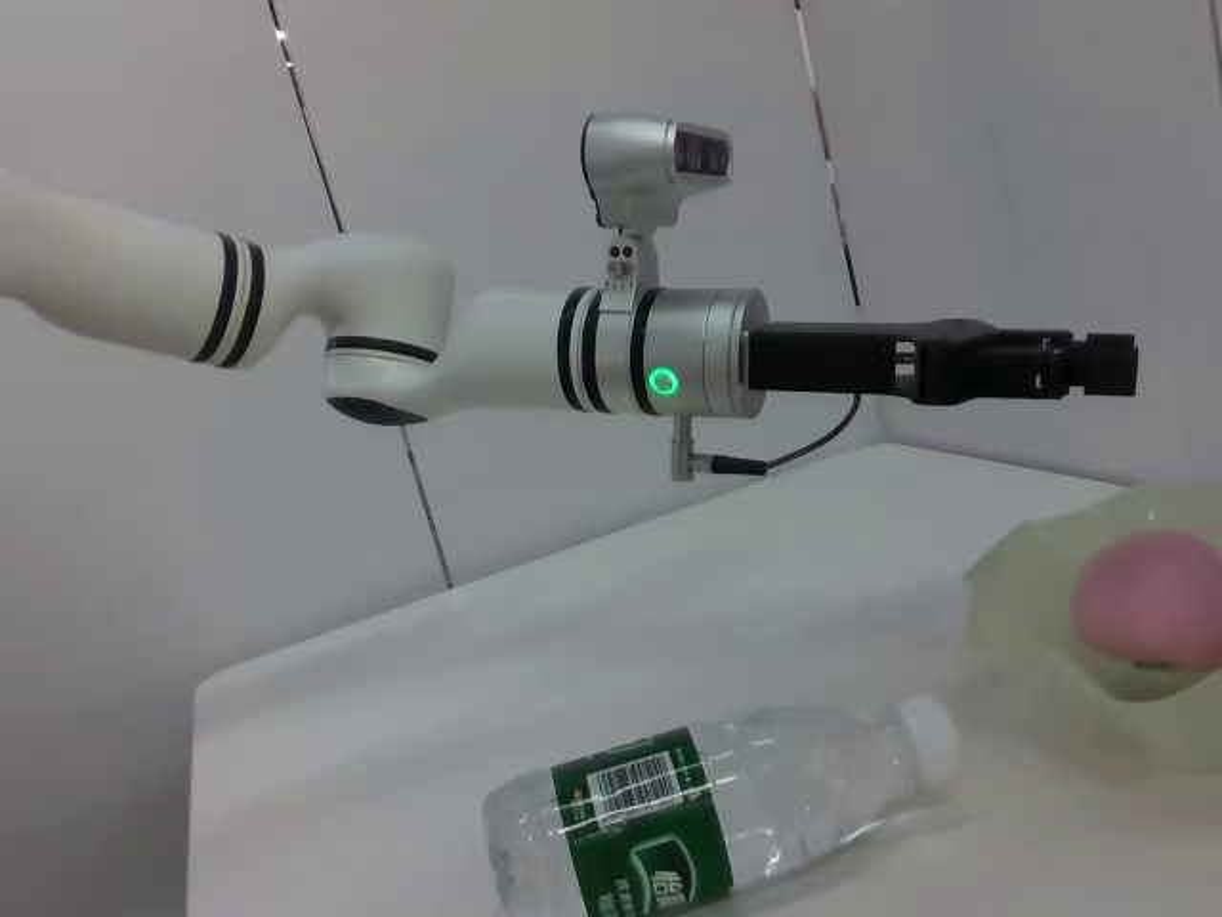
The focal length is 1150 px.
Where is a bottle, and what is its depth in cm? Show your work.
Position in the image: (726, 814)
Edge pixels: (496, 873), (954, 739)
Apparent span = sqrt((954 - 496)^2 + (873 - 739)^2) = 477 px
True span ≈ 17.2 cm
Depth = focal length * true span / apparent span = 1150 * 17.2 / 477 = 41.5 cm
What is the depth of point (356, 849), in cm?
53.9
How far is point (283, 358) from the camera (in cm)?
86.7
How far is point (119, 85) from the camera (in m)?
0.804
